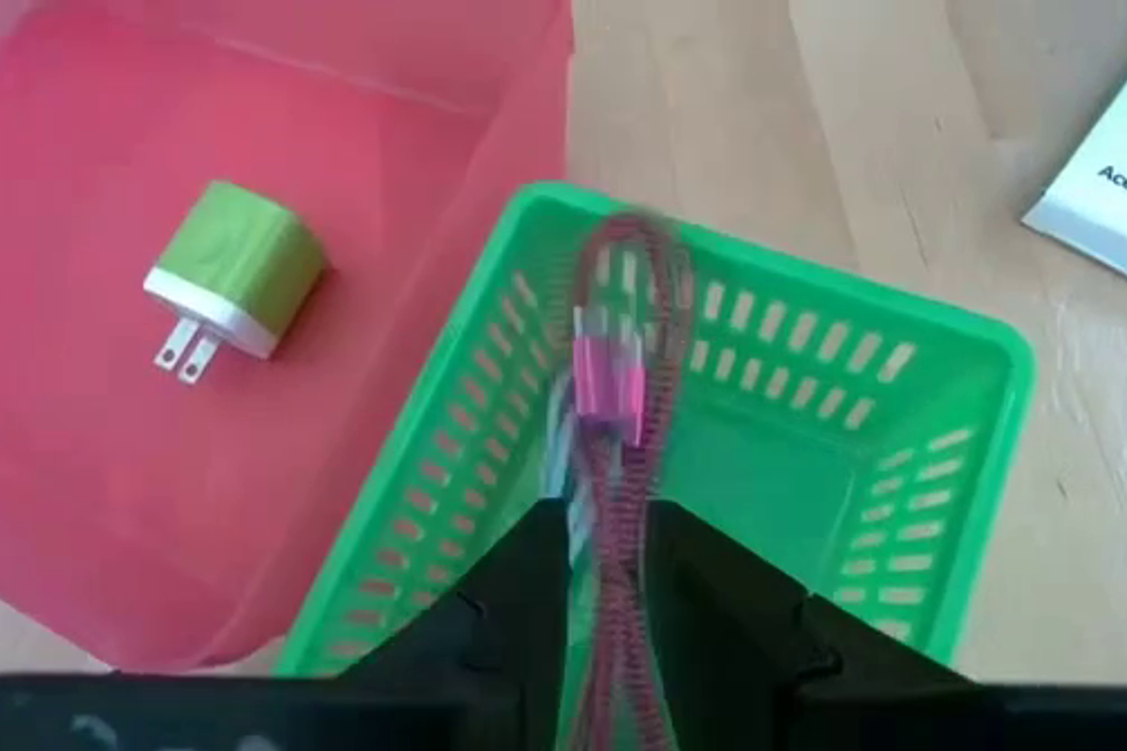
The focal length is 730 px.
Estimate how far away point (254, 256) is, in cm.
20.3
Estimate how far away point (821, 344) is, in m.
0.17
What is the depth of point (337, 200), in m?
0.24
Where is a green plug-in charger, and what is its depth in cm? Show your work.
Location: (231, 274)
Edge pixels: (164, 250), (287, 327)
Size in the image = sqrt((287 - 164)^2 + (327 - 250)^2) = 145 px
True size ≈ 4.0 cm
Distance from the camera = focal length * true size / size in the image = 730 * 4.0 / 145 = 20.1 cm
